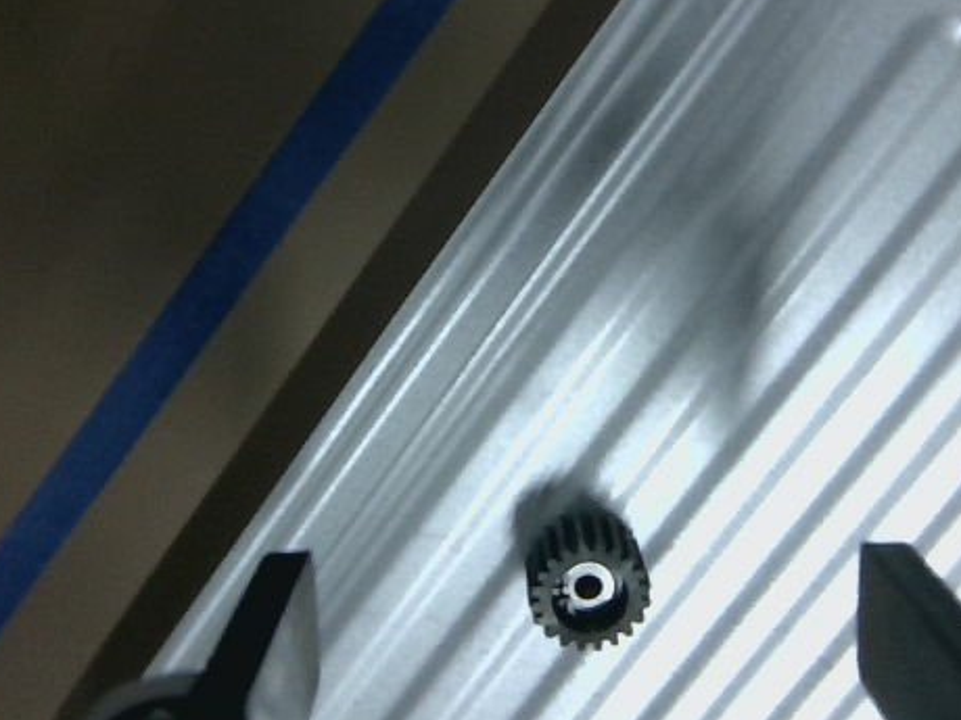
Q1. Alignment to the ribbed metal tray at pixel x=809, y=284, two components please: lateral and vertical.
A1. Right by 2 inches / up by 2 inches.

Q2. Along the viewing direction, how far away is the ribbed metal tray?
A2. 7 inches.

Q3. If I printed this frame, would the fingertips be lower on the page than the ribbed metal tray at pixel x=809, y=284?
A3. Yes.

